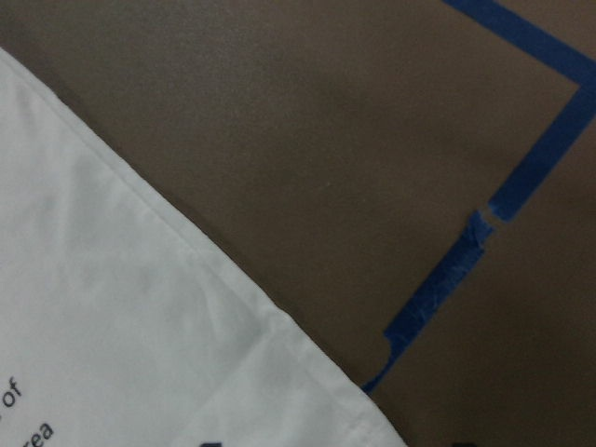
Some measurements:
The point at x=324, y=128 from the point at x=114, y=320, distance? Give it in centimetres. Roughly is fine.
approx. 12 centimetres

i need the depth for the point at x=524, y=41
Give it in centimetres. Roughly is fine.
approx. 16 centimetres

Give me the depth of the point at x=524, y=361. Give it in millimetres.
approx. 150 millimetres

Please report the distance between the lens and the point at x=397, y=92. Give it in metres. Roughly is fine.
approx. 0.17 metres

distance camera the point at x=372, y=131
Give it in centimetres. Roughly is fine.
approx. 17 centimetres

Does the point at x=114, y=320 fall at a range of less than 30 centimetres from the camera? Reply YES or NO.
YES

